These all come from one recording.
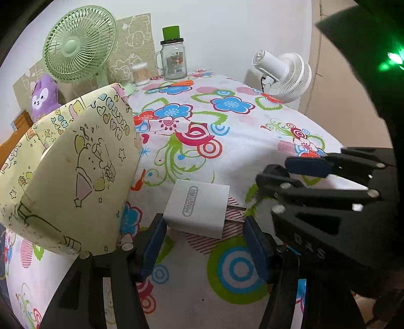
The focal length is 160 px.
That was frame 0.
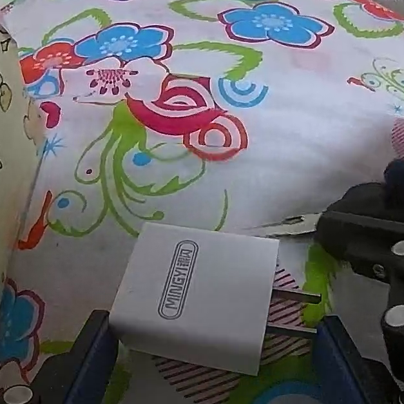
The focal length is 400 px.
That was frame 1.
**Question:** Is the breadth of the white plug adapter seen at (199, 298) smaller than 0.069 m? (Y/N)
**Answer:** Y.

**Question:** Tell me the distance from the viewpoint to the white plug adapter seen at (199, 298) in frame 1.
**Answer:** About 0.111 m.

